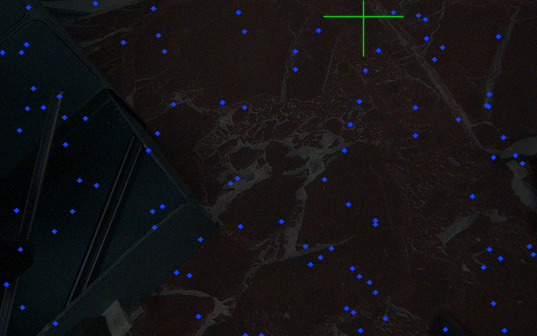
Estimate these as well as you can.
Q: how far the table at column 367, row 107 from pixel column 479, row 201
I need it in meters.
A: 0.114 m
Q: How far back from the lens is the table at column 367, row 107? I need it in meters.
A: 0.309 m
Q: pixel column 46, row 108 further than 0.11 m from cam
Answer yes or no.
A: yes
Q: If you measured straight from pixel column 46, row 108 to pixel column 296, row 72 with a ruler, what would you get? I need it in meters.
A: 0.223 m
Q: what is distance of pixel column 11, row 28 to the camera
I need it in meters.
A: 0.214 m
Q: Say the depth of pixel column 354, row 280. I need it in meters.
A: 0.258 m
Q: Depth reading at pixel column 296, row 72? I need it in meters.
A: 0.341 m
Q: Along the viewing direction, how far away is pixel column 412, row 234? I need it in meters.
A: 0.261 m
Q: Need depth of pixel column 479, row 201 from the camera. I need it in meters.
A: 0.259 m
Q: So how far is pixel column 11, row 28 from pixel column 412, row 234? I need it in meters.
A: 0.310 m
